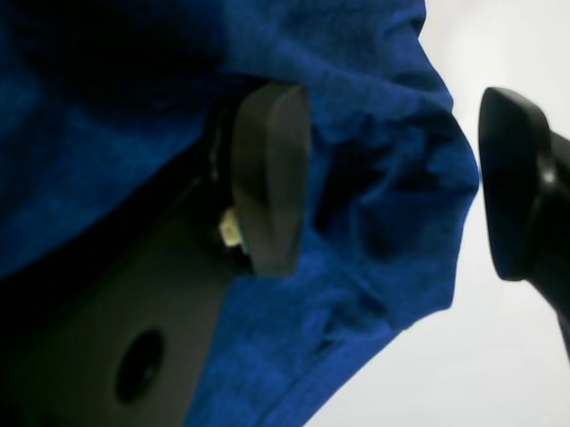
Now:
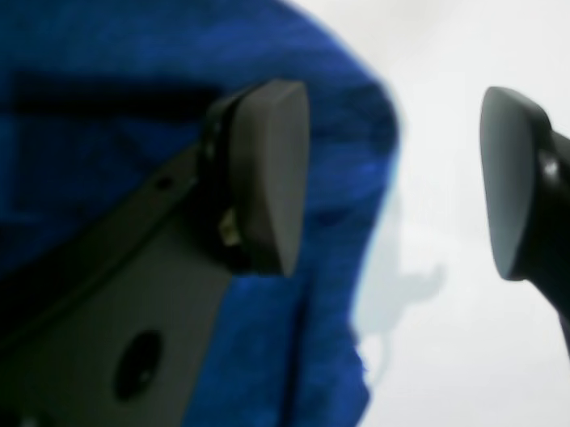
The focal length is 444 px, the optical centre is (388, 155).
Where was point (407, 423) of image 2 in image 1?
[461, 310]
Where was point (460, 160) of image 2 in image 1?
out of view
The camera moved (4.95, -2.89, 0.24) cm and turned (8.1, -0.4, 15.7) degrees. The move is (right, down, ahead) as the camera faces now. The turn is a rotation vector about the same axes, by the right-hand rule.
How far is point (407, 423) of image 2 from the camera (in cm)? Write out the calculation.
Same point in image 1: (461, 310)
Lens distortion: small
Without the rotation = (461, 310) rotated by (-8.1, 0.4, -15.7) degrees = (519, 356)
Parallax in x = 519 - 407 = 112 px
Pixels from centre = 519 - 388 = 131 px
Depth = (focal length · move right - pixels from centre · move ahead) / parallax = (444 · 4.95 - 131 · 0.24) / 112 = (2197.8 - 31.44) / 112 = 2166.36 / 112 = 19.3 cm
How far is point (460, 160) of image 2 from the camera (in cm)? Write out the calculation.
Same point in image 1: out of view, so can't triangulate
Depth ≈ 17.7 cm
